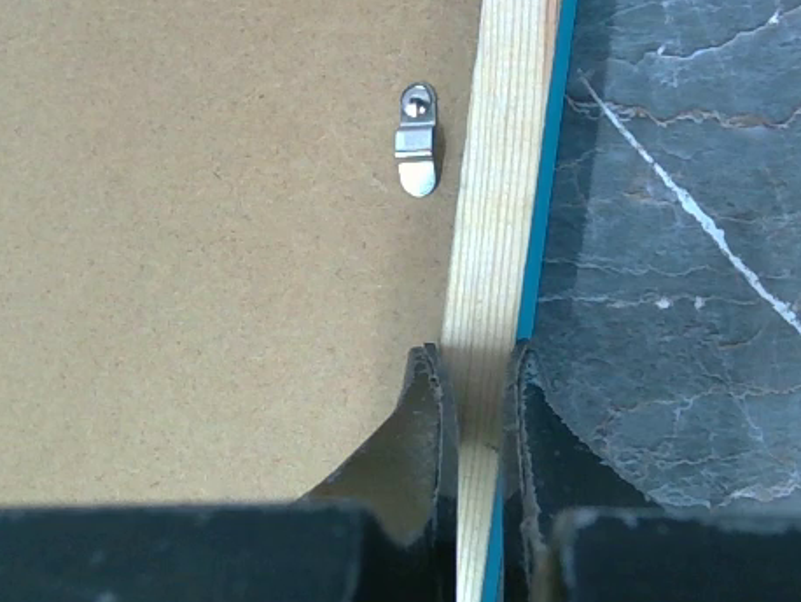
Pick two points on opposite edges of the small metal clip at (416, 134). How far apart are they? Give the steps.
Physical size ≈ 2.4 cm
Opposite edges: (416, 83), (416, 196)
Size in the image = 196 - 83 = 113 px
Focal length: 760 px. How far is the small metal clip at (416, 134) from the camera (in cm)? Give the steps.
Distance = focal length · physical size / size in the image = 760 · 2.4 / 113 = 16.1 cm
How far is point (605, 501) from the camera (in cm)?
7.7
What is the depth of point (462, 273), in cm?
13.9
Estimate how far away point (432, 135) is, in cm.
15.6
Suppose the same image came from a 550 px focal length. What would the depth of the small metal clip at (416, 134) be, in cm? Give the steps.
Distance = focal length · physical size / size in the image = 550 · 2.4 / 113 = 11.7 cm
